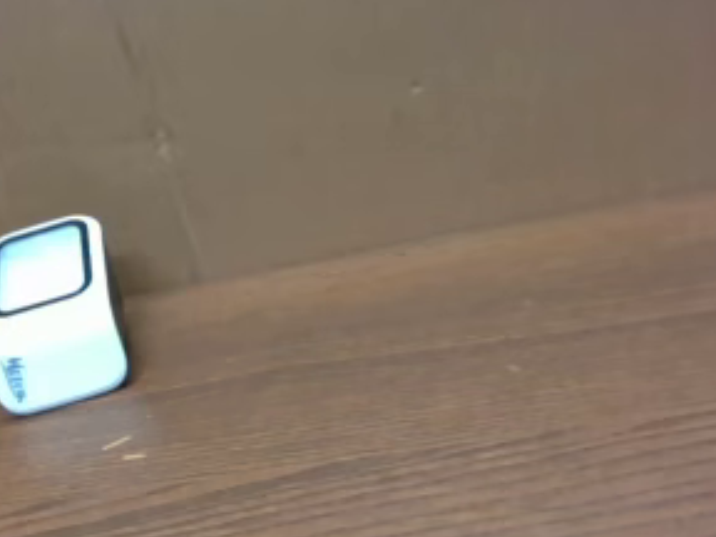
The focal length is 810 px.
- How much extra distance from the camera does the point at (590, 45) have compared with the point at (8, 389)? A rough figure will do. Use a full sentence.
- The point at (590, 45) is farther from the camera than the point at (8, 389) by 8 cm.
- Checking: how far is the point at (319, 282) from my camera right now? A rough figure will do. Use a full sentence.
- The photo places the point at (319, 282) at a depth of 61 cm.
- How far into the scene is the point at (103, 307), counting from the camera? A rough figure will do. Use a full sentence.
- The distance between the lens and the point at (103, 307) is 50 cm.
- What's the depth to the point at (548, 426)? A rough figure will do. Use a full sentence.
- In this image, the depth of the point at (548, 426) is roughly 41 cm.
